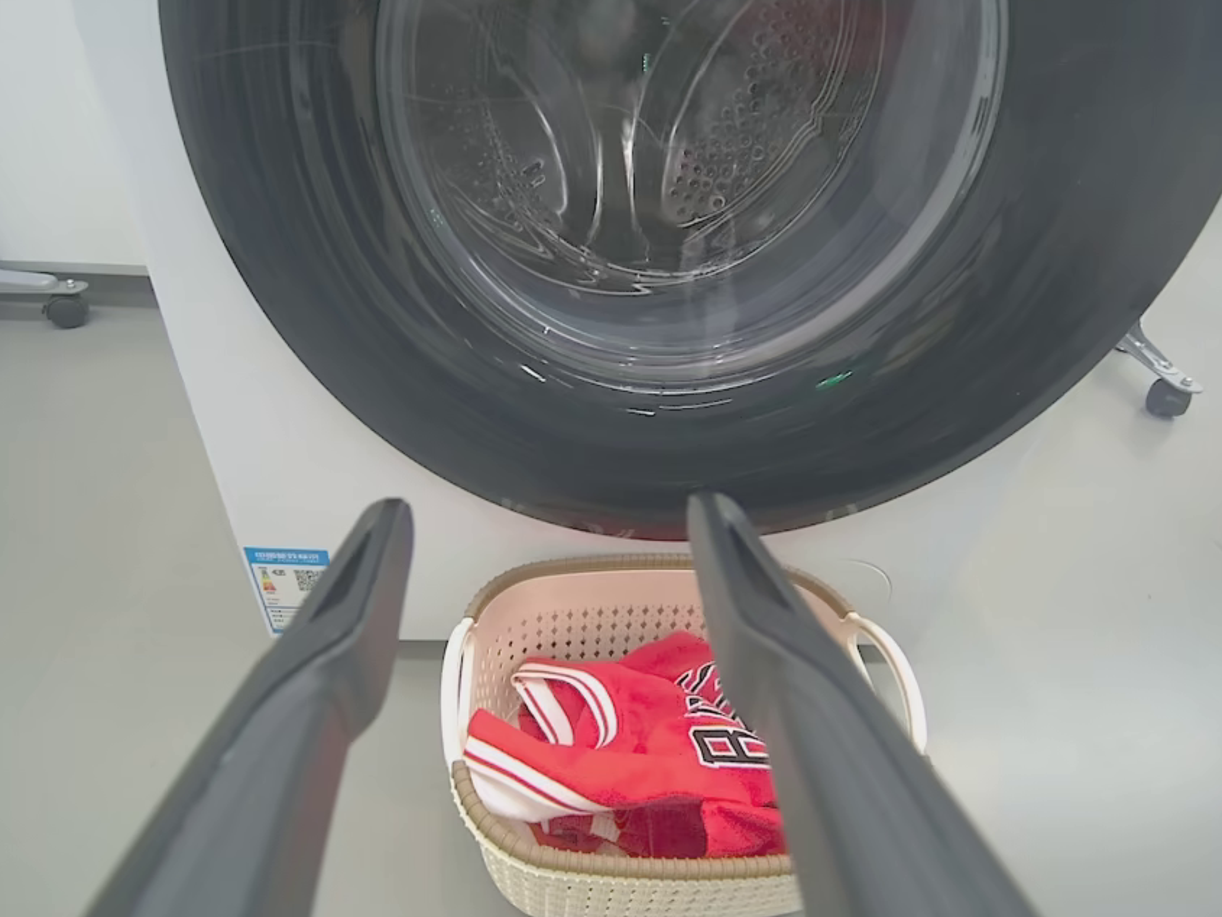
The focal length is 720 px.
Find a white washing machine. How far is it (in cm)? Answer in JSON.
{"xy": [670, 187], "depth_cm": 42.3}
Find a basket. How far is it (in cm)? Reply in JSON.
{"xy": [579, 606], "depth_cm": 52.5}
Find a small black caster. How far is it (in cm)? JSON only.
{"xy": [65, 310], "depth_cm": 103.8}
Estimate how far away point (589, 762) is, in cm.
37.9
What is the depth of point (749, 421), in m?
0.421
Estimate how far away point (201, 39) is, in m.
0.320
